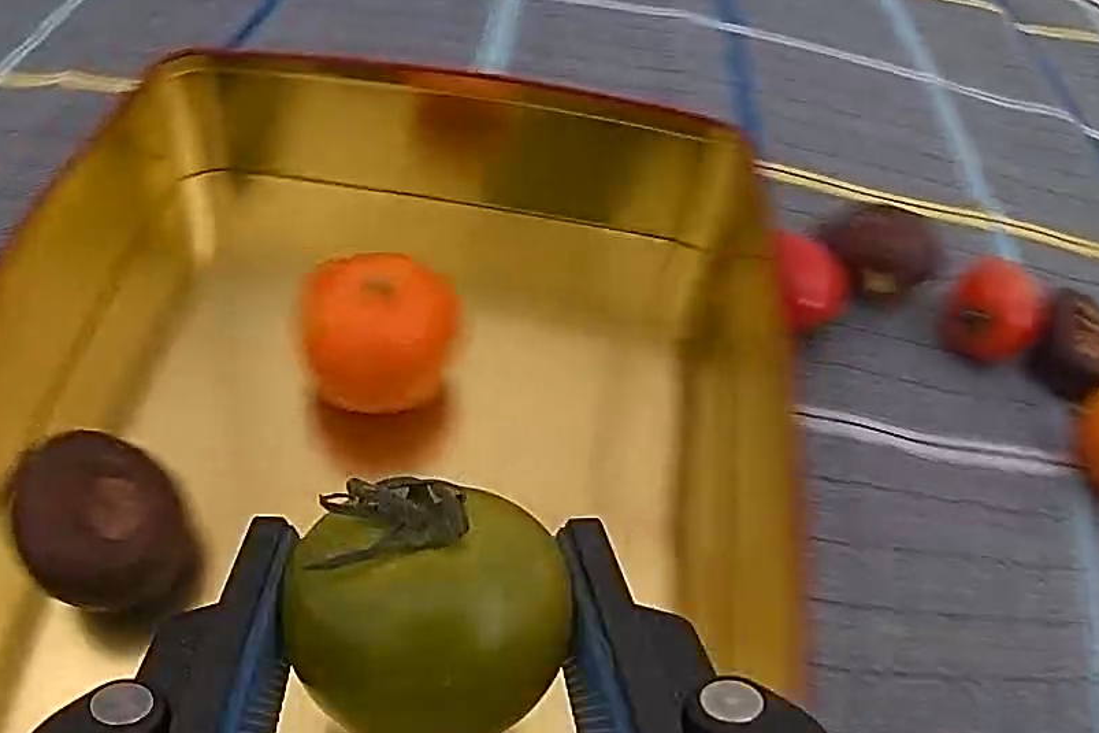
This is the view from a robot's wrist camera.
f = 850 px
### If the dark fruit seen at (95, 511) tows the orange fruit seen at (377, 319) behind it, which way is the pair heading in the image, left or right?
left

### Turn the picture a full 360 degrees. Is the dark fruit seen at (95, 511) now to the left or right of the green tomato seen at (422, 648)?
left

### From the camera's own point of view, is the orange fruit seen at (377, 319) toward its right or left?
left

